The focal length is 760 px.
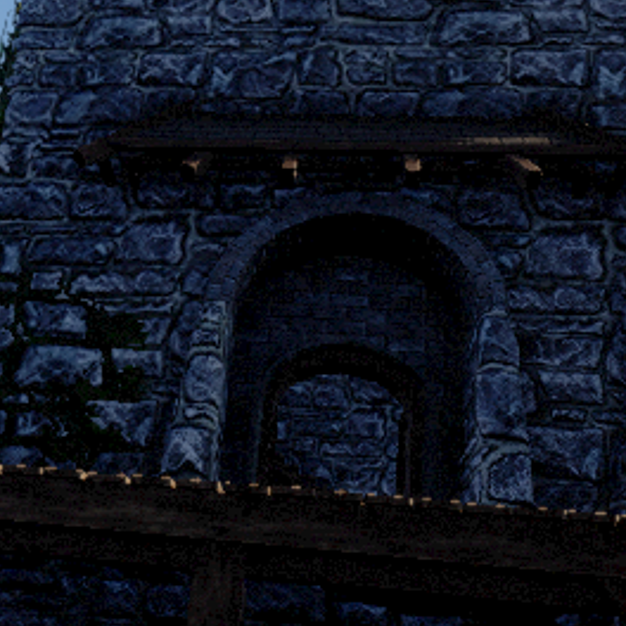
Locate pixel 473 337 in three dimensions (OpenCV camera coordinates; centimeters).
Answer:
(177, 36, 917)

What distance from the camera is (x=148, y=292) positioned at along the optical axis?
9066 millimetres

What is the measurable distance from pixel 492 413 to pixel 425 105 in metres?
4.17

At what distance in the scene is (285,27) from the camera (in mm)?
10988

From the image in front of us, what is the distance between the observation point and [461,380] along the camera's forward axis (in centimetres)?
957

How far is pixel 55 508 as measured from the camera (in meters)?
4.92

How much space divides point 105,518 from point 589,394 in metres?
5.65

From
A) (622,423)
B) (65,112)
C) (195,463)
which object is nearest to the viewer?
(195,463)

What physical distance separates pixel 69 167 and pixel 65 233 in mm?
993

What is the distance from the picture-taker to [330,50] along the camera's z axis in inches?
425

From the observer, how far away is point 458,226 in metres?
9.46

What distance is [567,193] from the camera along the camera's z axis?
9.78 m

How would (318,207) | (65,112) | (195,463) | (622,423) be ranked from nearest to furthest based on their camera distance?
(195,463) < (622,423) < (318,207) < (65,112)

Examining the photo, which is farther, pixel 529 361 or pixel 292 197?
pixel 292 197

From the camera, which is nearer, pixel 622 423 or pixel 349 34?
pixel 622 423

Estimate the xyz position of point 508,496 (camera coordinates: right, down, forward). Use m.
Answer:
(1.93, 1.88, 7.80)

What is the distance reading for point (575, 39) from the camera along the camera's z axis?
10867 mm

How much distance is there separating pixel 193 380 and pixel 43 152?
3.95 m

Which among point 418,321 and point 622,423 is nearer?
point 622,423

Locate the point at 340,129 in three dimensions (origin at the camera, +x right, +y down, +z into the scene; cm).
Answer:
(25, -209, 985)

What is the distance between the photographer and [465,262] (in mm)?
9221

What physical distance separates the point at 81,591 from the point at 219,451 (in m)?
2.38

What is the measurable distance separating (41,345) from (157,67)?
4.19 metres
